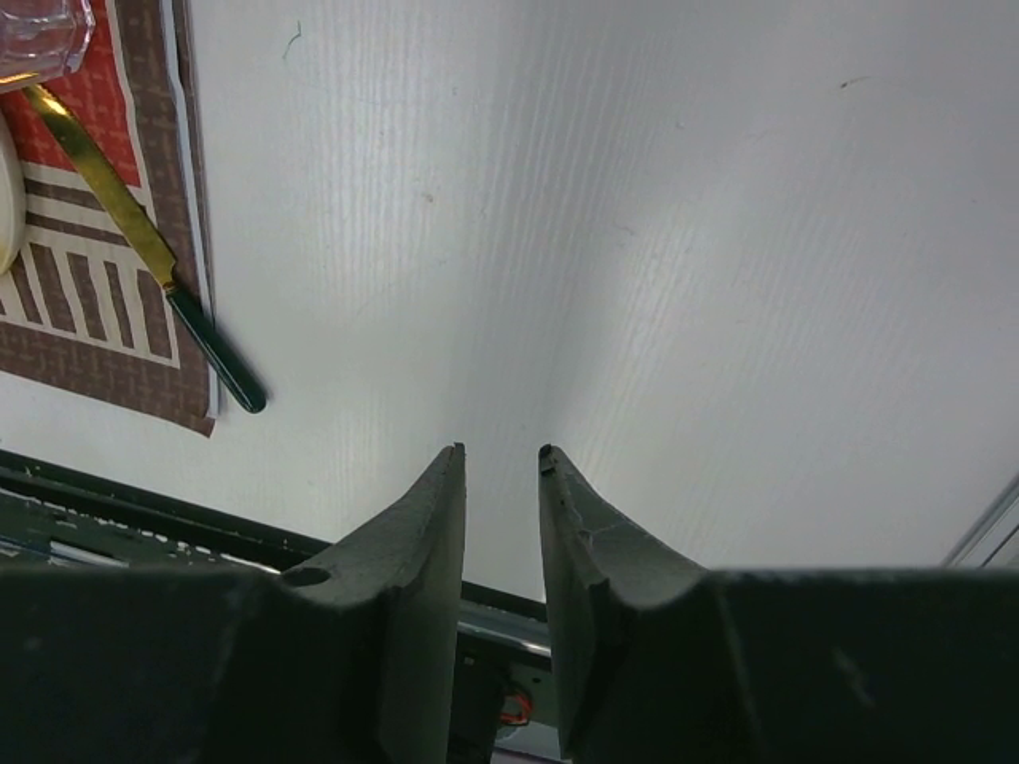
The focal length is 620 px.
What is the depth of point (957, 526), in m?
0.32
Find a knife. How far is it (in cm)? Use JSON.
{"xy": [69, 131], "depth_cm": 29.6}
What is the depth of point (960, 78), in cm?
22.0
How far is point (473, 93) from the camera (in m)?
0.26
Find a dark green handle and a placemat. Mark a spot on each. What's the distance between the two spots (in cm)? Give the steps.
Dark green handle: at (245, 389), depth ≈ 35.8 cm
Placemat: at (89, 330), depth ≈ 36.6 cm
Gap across the image ≈ 10.4 cm
Depth gap = 36.6 − 35.8 = 0.8 cm
Distance = √(gap across the image² + depth gap²) = √(10.4² + 0.8²) = 10.4 cm
